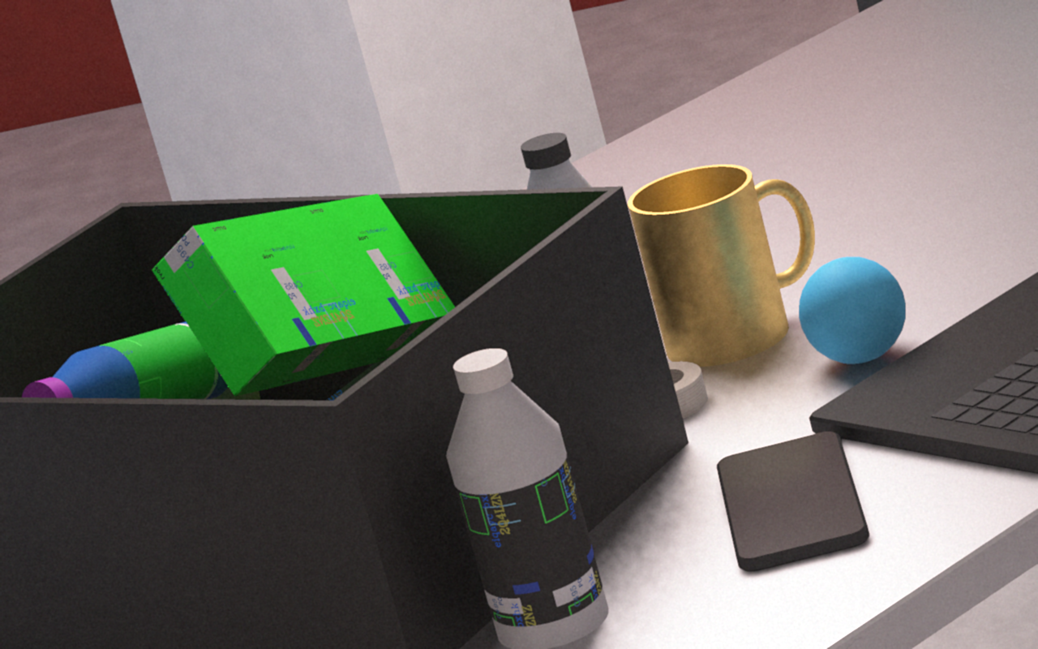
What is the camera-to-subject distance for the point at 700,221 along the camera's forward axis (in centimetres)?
222.9

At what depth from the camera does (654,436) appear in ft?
6.974

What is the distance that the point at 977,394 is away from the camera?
2.079 m

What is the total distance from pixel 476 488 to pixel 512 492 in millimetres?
20

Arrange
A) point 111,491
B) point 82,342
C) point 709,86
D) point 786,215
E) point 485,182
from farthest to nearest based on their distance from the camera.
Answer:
point 709,86 > point 485,182 > point 786,215 > point 82,342 > point 111,491

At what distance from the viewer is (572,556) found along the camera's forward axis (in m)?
1.927

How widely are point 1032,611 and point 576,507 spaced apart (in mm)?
1498

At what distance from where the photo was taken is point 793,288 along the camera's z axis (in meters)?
2.357

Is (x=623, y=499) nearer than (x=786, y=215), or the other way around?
(x=623, y=499)

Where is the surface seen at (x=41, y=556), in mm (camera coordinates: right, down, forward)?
(-278, 135, 2060)

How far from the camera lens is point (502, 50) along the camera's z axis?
3885 millimetres

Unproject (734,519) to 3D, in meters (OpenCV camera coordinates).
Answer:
(0.123, 0.111, 2.013)

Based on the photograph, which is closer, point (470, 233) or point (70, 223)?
point (470, 233)

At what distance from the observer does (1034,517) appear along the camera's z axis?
194.1 cm

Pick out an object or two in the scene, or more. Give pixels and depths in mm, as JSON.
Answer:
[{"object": "mug", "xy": [716, 261], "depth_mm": 2239}, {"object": "ball", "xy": [852, 310], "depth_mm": 2166}]

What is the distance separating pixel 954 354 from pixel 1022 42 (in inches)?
25.15

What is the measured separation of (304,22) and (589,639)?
1.973 m

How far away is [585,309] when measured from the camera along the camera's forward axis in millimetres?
2067
